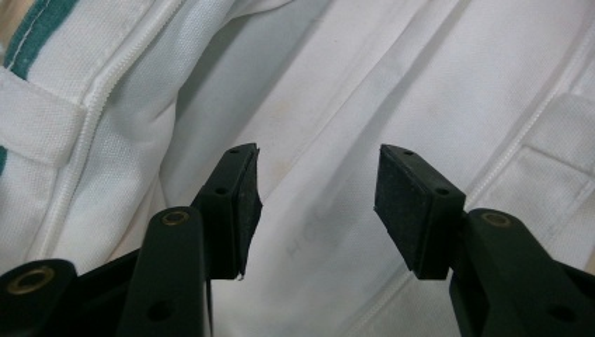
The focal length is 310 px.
Operator: Please tell me the depth of the white fabric at x=393, y=77 as seen from the camera. (Unit: metres) Return JSON.
Robot: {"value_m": 0.150}
Operator: Please tell me the depth of point x=564, y=233 as seen from the camera. (Unit: metres) Return JSON.
Robot: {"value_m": 0.117}
Operator: Please tell me the depth of point x=298, y=302 as seen from the camera. (Unit: metres) Return JSON.
Robot: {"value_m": 0.136}
Operator: Please tell me the depth of point x=425, y=47 as seen from the camera. (Unit: metres) Return JSON.
Robot: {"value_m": 0.144}
Operator: Please tell me the depth of point x=385, y=90 as seen from the camera. (Unit: metres) Return JSON.
Robot: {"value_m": 0.151}
Operator: Please tell me the depth of point x=320, y=169 as seen from the camera. (Unit: metres) Return JSON.
Robot: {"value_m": 0.153}
